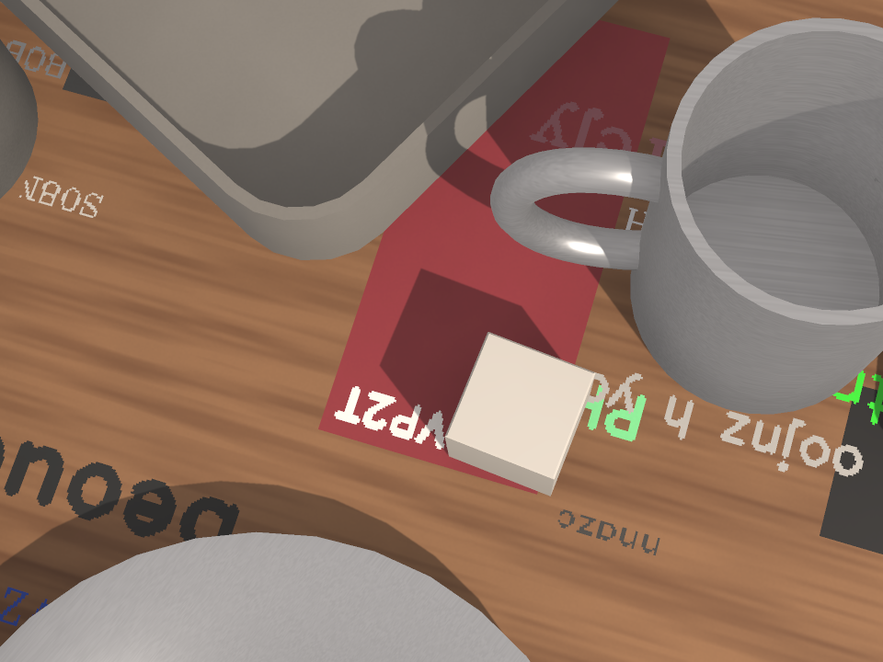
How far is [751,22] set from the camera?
1.288ft

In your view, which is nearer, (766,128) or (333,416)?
(766,128)

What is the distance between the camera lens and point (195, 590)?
13.55 inches

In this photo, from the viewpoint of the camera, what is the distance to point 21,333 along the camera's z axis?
1.241ft

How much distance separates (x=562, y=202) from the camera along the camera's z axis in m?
0.381

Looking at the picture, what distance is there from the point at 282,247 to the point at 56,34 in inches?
3.12

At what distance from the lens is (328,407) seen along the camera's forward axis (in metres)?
0.370

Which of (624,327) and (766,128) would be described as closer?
(766,128)

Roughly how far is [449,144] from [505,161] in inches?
0.81

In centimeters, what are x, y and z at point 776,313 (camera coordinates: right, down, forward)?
(6.6, -0.3, 28.2)

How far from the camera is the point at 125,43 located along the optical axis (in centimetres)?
39.6

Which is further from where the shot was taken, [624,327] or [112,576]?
[624,327]

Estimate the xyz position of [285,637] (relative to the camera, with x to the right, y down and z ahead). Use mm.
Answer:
(-38, 74, 345)

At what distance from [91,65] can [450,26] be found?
0.321 ft

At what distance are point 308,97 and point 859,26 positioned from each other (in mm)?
154

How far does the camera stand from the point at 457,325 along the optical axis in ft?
1.226

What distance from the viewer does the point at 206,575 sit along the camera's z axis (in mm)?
344
